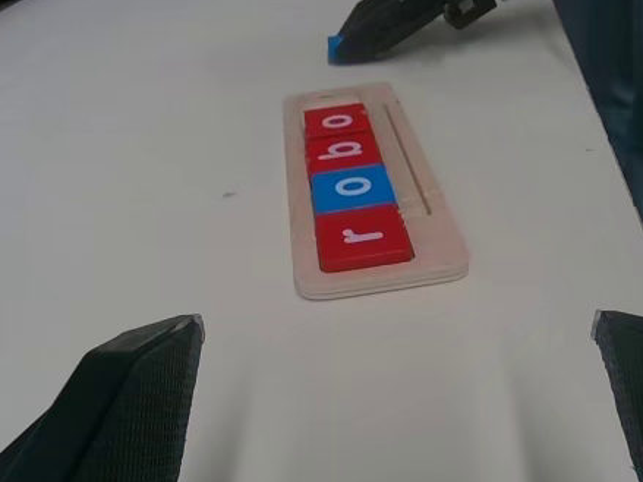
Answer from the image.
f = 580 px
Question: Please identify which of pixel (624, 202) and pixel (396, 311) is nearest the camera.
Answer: Pixel (396, 311).

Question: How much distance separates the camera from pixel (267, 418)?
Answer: Approximately 16.3cm.

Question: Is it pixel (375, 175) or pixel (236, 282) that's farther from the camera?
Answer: Pixel (375, 175).

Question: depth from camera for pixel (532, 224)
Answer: Approximately 21.9cm.

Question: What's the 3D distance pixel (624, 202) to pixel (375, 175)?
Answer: Approximately 10.1cm.

